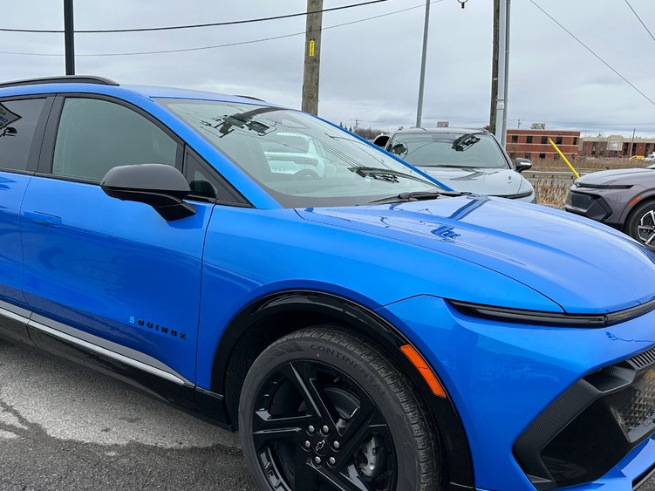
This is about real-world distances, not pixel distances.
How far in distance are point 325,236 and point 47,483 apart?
5.05ft

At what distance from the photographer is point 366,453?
1984 mm

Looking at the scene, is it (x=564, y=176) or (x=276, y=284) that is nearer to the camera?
(x=276, y=284)

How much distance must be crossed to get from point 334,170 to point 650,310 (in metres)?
1.46

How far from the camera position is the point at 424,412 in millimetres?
1843

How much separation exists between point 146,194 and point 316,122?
1.42m

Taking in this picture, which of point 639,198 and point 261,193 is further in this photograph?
point 639,198

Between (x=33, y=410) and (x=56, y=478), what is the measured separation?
765mm

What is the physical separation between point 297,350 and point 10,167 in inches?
82.5

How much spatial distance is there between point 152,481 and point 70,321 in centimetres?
84

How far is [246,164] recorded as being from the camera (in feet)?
8.28

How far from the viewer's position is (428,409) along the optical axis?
6.04ft

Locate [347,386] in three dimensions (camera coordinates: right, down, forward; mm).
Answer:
(65, 459, 2006)

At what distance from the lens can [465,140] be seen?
8.52 meters

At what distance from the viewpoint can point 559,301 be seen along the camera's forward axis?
1.78 meters

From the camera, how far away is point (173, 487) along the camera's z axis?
245 cm

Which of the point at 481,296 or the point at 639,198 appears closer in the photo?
the point at 481,296

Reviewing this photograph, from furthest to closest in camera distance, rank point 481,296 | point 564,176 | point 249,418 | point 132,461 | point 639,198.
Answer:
point 564,176
point 639,198
point 132,461
point 249,418
point 481,296

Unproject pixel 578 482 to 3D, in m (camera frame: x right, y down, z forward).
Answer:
(0.74, 0.70, 1.83)

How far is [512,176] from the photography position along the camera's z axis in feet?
23.8

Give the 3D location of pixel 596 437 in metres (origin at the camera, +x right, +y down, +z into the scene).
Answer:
(0.77, 0.55, 1.79)

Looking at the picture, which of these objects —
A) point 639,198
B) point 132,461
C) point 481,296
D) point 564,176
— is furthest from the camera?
point 564,176

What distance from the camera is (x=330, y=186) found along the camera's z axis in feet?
8.85
